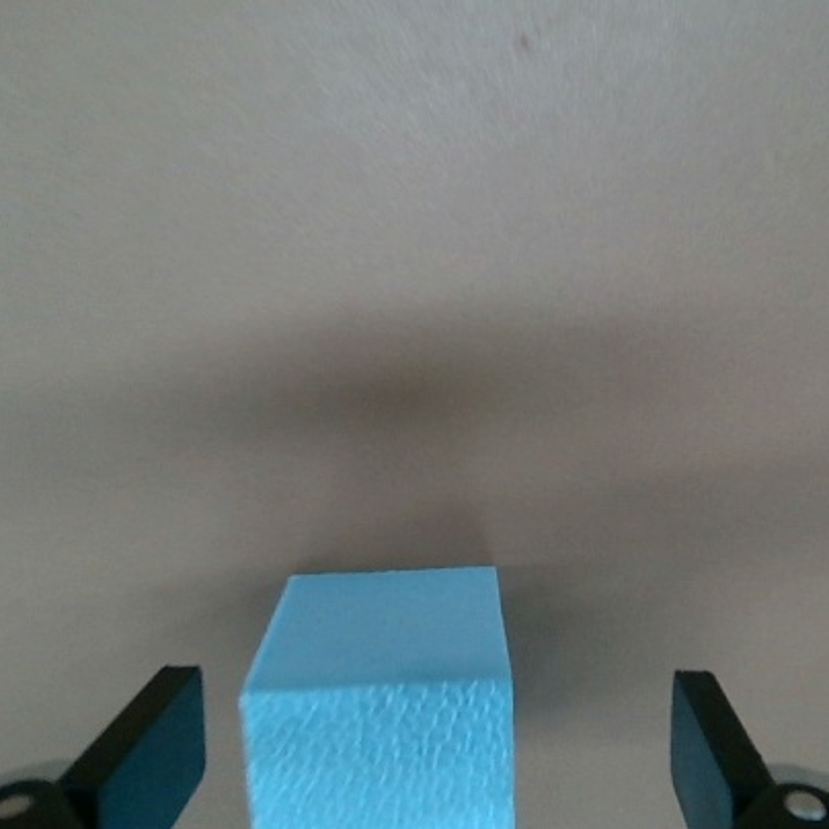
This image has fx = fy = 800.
### How far left or right should I steer the arm to line up with the sky-blue block?
Left 1 centimetre

